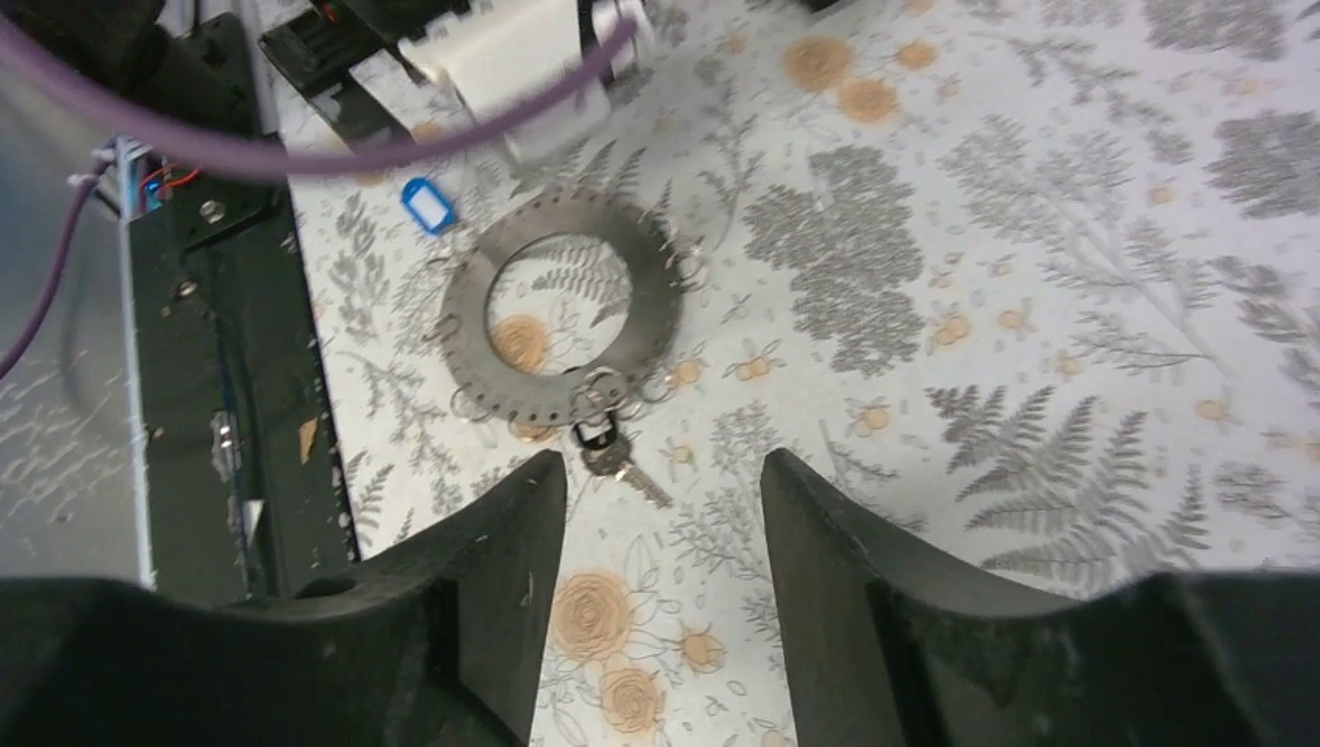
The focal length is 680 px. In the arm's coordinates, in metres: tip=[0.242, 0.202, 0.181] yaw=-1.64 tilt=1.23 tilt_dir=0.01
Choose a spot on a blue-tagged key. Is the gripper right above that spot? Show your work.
Blue-tagged key: pixel (428, 206)
Going straight down, the gripper lands at: (750, 547)
Error right in the image ≈ -0.187 m
Error up in the image ≈ 0.208 m
Image right, in the arm's axes = (cos(yaw), sin(yaw)) = (cos(-1.64), sin(-1.64)) = (-0.069, -0.998)
Image up, in the arm's axes = (-sin(yaw), cos(yaw)) = (0.998, -0.069)
Move = error right × image right + error up × image up = -0.187 × (-0.069, -0.998) + 0.208 × (0.998, -0.069) = (0.220, 0.172) m
Target = tip + move = (0.242, 0.202) + (0.220, 0.172) = (0.462, 0.374) m
Distance to move = √(0.220² + 0.172²) = 0.279 m
Lined up (within 0.02 m)? 0.279 ≥ 0.02, so no
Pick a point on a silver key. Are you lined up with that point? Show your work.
Silver key: pixel (607, 459)
Going straight down, the gripper lands at: (750, 547)
Error right in the image ≈ -0.069 m
Error up in the image ≈ 0.044 m
Image right, in the arm's axes = (cos(yaw), sin(yaw)) = (cos(-1.64), sin(-1.64)) = (-0.069, -0.998)
Image up, in the arm's axes = (-sin(yaw), cos(yaw)) = (0.998, -0.069)
Move = error right × image right + error up × image up = -0.069 × (-0.069, -0.998) + 0.044 × (0.998, -0.069) = (0.049, 0.066) m
Target = tip + move = (0.242, 0.202) + (0.049, 0.066) = (0.291, 0.268) m
Distance to move = √(0.049² + 0.066²) = 0.082 m
Lined up (within 0.02 m)? 0.082 ≥ 0.02, so no
